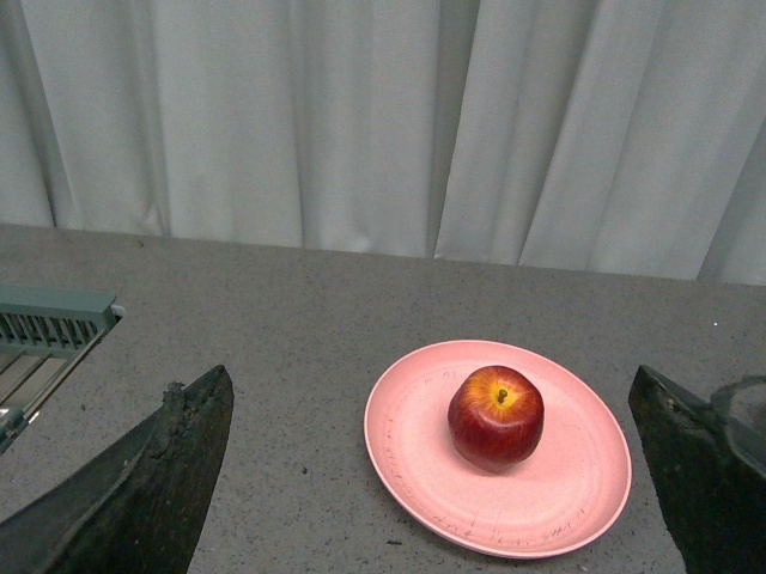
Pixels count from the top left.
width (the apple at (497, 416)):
7 centimeters
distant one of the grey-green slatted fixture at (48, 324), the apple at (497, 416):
The grey-green slatted fixture
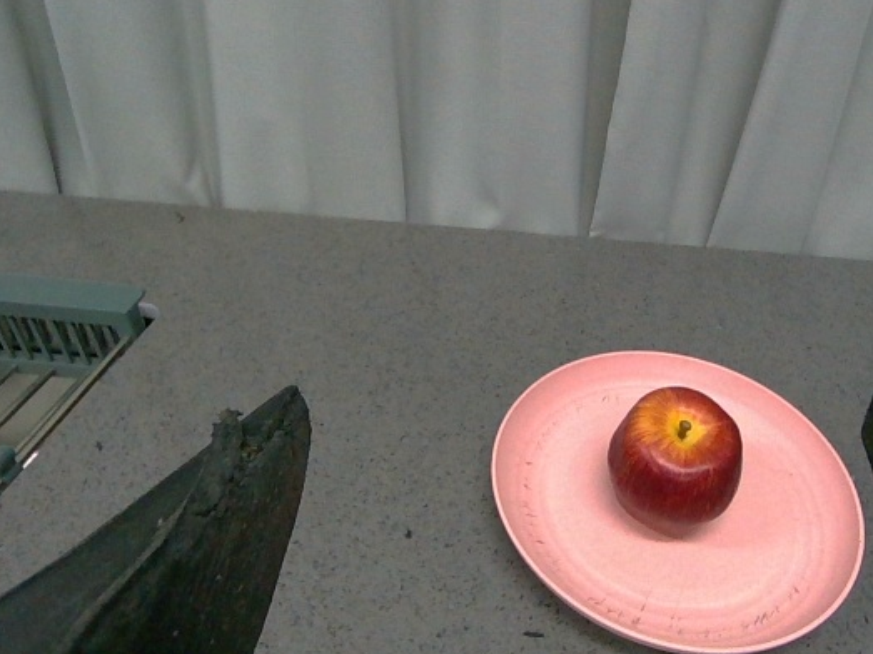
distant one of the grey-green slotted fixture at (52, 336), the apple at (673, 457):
The grey-green slotted fixture
